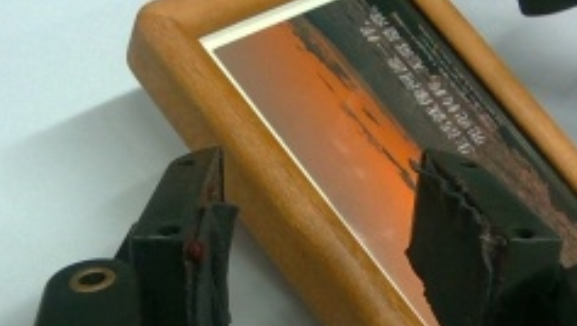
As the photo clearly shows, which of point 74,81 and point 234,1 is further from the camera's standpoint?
point 74,81

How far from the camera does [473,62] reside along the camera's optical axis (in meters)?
0.197

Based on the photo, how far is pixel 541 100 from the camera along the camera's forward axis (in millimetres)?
274

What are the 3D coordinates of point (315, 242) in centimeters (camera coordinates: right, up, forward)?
(0.7, -2.0, 13.2)

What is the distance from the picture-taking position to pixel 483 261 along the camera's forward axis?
7.8 centimetres

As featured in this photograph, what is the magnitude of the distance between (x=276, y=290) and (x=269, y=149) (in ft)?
0.174

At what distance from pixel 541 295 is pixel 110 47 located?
0.195 meters

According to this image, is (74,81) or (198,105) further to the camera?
(74,81)

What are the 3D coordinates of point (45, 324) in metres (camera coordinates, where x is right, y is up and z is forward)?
(-0.029, -0.019, 0.061)

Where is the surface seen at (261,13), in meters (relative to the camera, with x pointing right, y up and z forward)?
(-0.008, 0.046, 0.165)

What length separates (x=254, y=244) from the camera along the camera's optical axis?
0.578 feet

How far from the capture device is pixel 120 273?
0.070 m

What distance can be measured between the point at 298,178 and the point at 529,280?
0.236ft

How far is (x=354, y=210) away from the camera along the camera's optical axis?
0.146 meters

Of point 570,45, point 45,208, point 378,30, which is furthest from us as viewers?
point 570,45

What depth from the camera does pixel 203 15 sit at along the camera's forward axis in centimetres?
15.0

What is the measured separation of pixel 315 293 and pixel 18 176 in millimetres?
106

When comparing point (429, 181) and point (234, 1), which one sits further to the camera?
point (234, 1)

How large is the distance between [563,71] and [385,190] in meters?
0.199

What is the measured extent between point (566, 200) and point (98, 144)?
0.164 meters

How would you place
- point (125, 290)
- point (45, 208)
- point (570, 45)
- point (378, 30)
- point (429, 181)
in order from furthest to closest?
point (570, 45)
point (378, 30)
point (45, 208)
point (429, 181)
point (125, 290)

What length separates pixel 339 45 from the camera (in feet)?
0.572

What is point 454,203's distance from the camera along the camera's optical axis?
8.8 cm
